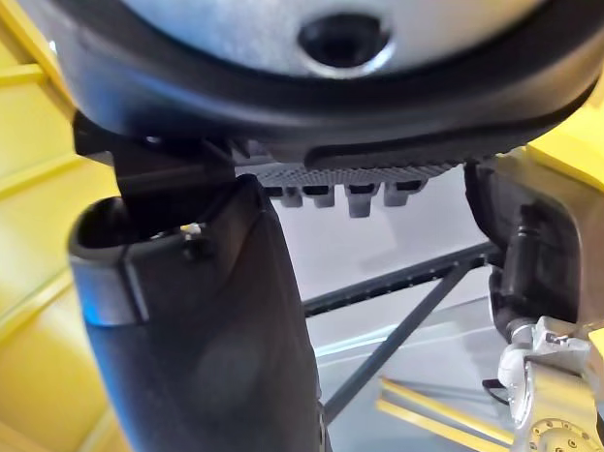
The spot at <380, 139> appears at a camera distance of 2.5 inches.
Measured in 3D, the distance from the spot at <311, 54> to the spot at <241, 115> is 0.6 inches.
A straight line from the spot at <254, 308> to the spot at <211, 79> would be 1.8 inches long.
By my estimate, the spot at <269, 397> is 2.6 inches from the camera.
By my estimate, the spot at <241, 115> is 2.2 inches from the camera.
Relative to the camera, the spot at <254, 308> sits at a depth of 2.5 inches.
Measured in 3D, the distance from the spot at <380, 139> to the spot at <269, 397> is 2.5 inches.
